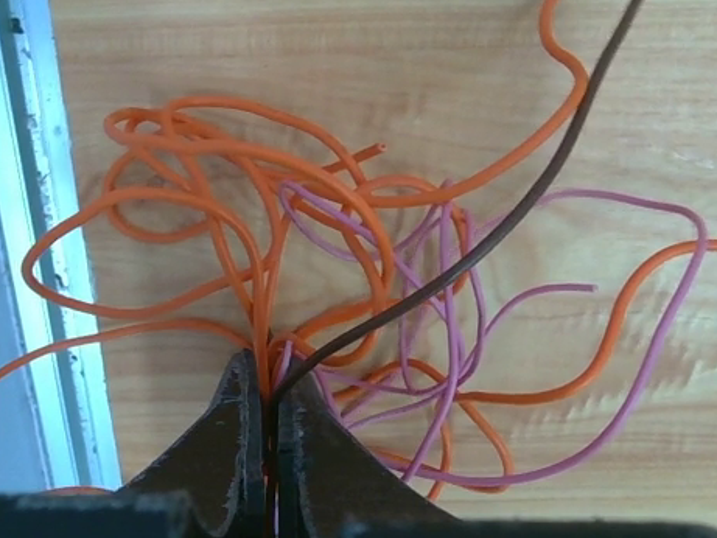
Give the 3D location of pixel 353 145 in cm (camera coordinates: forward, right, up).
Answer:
(13.4, -0.1, 2.4)

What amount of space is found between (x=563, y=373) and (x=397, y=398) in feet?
0.12

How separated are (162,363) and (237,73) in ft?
0.22

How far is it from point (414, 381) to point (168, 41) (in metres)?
0.09

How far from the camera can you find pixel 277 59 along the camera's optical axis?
12.9cm

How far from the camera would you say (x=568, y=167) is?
0.14 m

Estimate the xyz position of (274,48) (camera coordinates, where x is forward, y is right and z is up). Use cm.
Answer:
(12.8, -1.6, 4.2)

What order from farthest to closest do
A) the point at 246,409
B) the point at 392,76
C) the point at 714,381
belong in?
the point at 714,381 > the point at 392,76 > the point at 246,409

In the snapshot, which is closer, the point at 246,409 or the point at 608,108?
the point at 246,409

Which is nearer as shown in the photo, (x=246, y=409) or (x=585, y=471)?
(x=246, y=409)

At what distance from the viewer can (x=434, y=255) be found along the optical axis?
14.1cm

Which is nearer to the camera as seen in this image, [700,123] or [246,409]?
[246,409]

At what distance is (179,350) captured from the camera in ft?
0.49

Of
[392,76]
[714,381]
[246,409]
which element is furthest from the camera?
[714,381]

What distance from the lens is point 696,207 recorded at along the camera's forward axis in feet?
0.46

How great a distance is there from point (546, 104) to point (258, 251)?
63 mm

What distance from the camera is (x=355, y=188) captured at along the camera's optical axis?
0.446ft

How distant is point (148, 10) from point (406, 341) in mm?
85

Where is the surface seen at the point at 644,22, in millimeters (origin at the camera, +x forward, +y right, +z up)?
(128, 51, 44)

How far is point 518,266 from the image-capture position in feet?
0.47

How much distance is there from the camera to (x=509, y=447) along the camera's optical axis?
6.21 inches

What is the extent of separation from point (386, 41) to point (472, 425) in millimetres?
85

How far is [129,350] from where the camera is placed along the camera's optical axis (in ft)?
0.49
